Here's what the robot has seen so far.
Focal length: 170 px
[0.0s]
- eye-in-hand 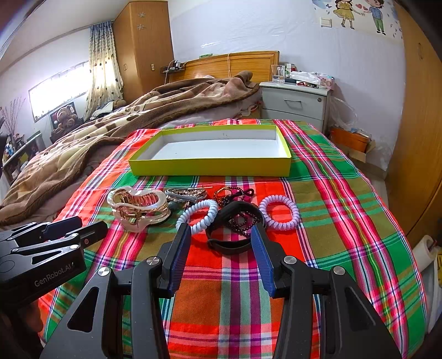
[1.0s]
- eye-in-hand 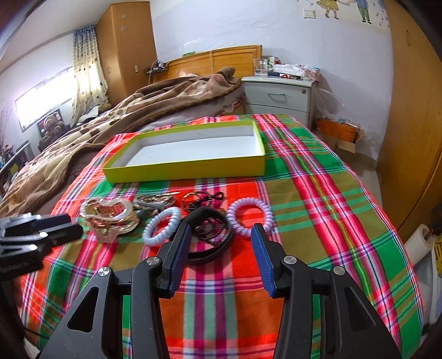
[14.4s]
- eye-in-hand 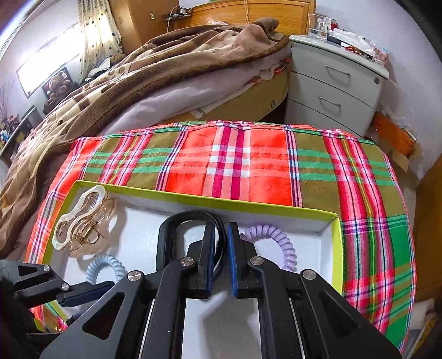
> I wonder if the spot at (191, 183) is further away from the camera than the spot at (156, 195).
Yes.
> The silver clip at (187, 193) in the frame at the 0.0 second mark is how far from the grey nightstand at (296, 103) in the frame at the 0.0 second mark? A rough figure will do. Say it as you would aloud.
Eight hundred seventy-four millimetres.
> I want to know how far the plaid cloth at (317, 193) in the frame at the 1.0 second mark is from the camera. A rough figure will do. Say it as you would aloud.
Two hundred two millimetres.
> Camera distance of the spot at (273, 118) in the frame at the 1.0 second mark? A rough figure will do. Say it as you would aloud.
Four hundred twenty-eight millimetres.
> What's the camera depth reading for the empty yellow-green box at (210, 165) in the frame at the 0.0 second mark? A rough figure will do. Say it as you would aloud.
Two hundred sixty-two millimetres.
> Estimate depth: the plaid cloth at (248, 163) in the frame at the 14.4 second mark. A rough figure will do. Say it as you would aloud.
One hundred seventy-three millimetres.
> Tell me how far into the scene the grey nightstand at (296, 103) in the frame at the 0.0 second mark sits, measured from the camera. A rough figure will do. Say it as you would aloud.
Eight hundred two millimetres.
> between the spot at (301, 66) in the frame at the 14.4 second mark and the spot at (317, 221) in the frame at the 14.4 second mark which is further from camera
The spot at (301, 66) in the frame at the 14.4 second mark.
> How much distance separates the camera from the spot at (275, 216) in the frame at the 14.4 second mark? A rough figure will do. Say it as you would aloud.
One hundred nineteen millimetres.
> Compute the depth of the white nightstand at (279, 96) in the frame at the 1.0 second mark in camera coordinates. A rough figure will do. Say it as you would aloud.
Seven hundred ninety-eight millimetres.
